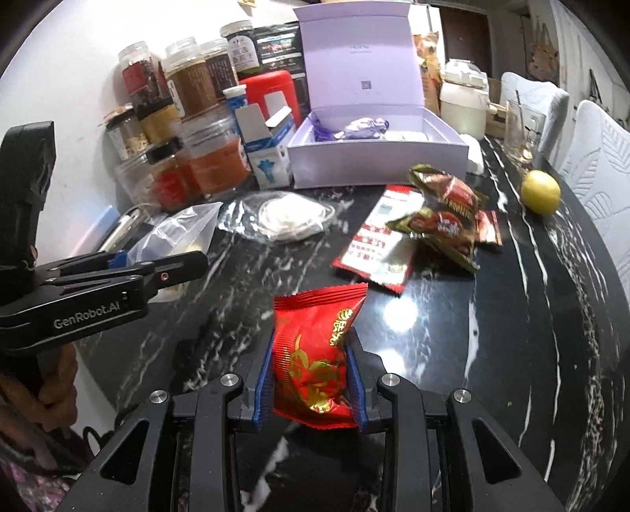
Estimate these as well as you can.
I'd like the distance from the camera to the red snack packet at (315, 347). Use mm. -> The camera is 94 millimetres from the red snack packet at (315, 347).
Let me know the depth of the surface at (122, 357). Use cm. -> The surface at (122, 357) sits about 17.0 centimetres away.
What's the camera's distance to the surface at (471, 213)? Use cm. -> The camera is 15.3 centimetres from the surface at (471, 213).
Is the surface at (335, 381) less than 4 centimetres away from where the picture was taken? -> nope
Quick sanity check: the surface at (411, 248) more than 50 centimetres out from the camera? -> nope
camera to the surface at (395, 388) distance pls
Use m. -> Around 0.071 metres.
